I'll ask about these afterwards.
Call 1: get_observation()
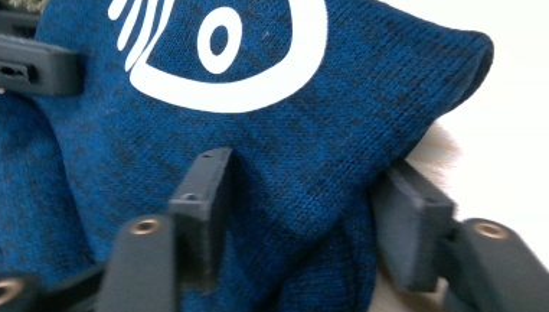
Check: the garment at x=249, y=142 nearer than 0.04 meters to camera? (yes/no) no
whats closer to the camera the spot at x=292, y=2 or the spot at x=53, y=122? spot at x=292, y=2
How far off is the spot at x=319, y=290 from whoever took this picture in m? 0.077
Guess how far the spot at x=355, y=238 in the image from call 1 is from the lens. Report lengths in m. 0.079
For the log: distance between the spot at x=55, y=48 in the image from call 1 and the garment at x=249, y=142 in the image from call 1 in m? 0.118
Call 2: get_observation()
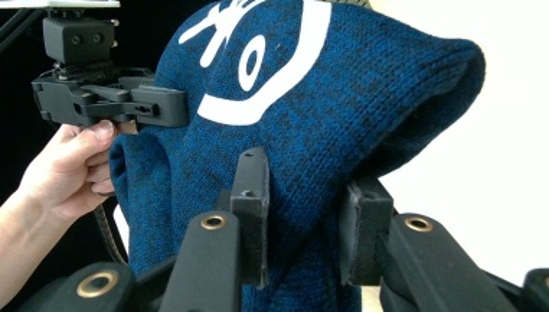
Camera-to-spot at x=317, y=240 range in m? 0.084
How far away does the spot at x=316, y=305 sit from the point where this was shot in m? 0.082
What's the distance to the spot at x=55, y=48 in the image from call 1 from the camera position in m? 0.140
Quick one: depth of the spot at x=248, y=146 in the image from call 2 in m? 0.098
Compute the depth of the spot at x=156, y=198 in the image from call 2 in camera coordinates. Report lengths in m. 0.164
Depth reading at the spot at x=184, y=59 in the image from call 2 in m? 0.194
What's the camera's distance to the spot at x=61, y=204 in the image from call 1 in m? 0.124
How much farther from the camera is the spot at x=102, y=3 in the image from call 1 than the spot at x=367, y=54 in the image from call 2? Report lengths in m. 0.080
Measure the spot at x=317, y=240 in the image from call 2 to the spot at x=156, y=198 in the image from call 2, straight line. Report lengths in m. 0.109
